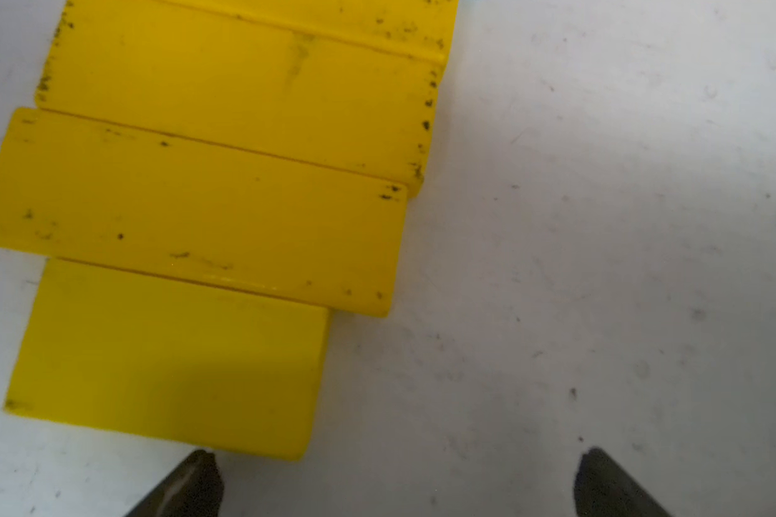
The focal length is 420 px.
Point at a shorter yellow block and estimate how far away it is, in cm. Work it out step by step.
Pixel: (165, 359)
Endpoints: (24, 335), (319, 386)
Apparent size = √((319 - 24)² + (386 - 335)²) = 299 px
Actual size ≈ 6.1 cm
Distance = focal length × actual size / apparent size = 420 × 6.1 / 299 = 8.6 cm
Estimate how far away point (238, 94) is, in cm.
9.7
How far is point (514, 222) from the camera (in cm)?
11.4
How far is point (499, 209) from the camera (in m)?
0.114
